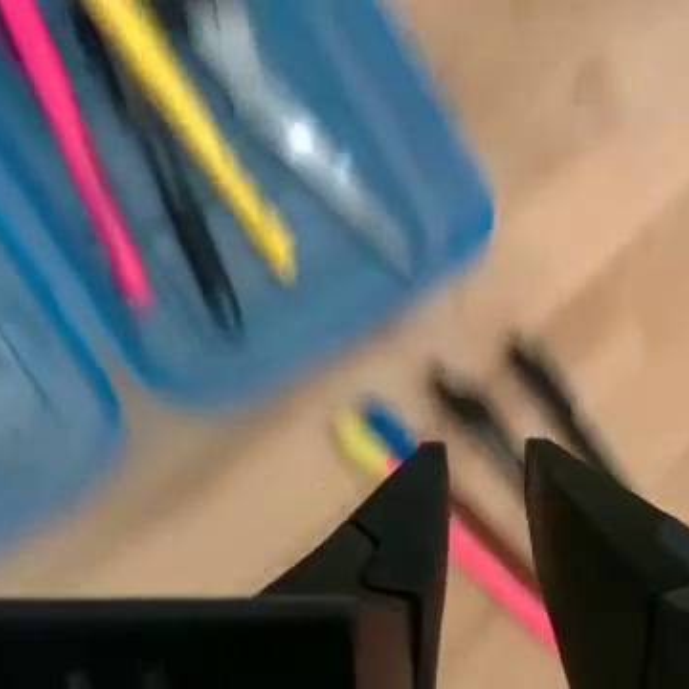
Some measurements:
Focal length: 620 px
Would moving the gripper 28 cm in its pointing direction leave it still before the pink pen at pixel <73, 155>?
no
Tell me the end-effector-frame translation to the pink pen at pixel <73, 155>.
12.5 cm left; 4.7 cm up; 11.4 cm forward
